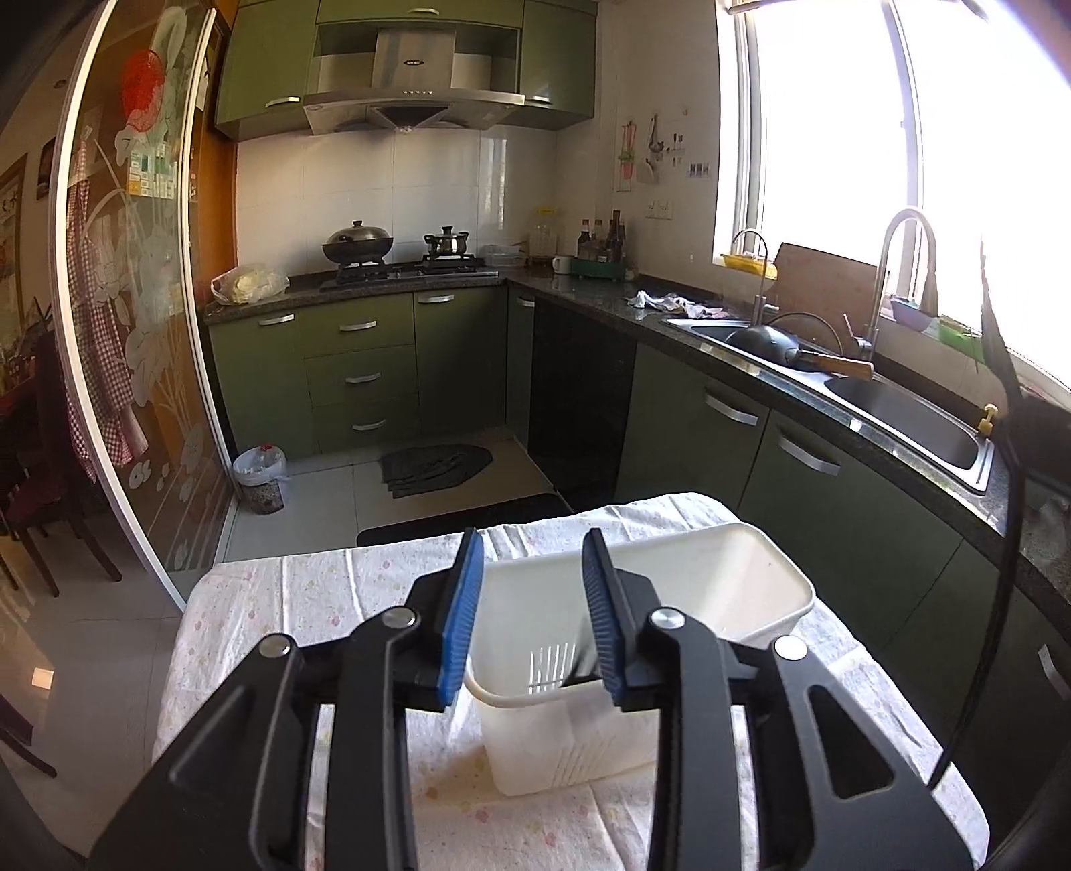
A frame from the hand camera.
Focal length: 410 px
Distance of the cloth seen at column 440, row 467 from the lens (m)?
approximately 1.793m
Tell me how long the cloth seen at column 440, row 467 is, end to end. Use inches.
approximately 20.0in
